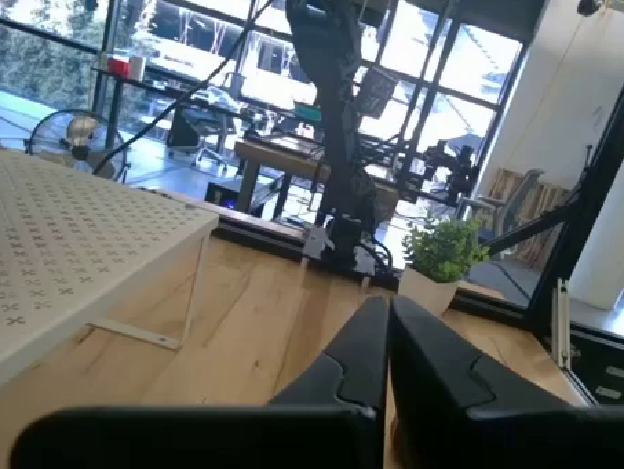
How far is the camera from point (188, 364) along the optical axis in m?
0.42

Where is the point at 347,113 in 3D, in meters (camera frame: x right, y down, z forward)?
(0.050, -0.164, 0.606)

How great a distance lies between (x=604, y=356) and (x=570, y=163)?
12.281ft

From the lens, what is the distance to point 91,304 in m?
0.23

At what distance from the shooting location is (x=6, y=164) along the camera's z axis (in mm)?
380

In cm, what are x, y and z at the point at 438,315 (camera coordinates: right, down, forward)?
(20.0, 12.7, 68.5)

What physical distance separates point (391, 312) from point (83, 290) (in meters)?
0.20

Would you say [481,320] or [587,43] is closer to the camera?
[481,320]

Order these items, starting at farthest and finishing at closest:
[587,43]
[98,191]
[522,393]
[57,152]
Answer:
[587,43] → [57,152] → [98,191] → [522,393]

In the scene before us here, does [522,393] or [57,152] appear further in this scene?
[57,152]

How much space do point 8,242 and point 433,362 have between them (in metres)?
0.27

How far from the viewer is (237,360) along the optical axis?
45.2 centimetres

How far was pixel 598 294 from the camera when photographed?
11.755 feet

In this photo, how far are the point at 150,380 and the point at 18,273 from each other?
0.19 metres

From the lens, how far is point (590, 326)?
798 millimetres

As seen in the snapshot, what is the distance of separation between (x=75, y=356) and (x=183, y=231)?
15.2 cm

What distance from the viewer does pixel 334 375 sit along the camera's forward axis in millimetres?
65

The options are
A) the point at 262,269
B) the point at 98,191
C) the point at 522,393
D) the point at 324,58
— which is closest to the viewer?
the point at 522,393

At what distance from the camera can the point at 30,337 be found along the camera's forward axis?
191 millimetres

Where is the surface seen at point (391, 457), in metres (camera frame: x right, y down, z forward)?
(0.069, 0.191, 0.374)

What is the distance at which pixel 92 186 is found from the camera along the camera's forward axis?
1.281ft
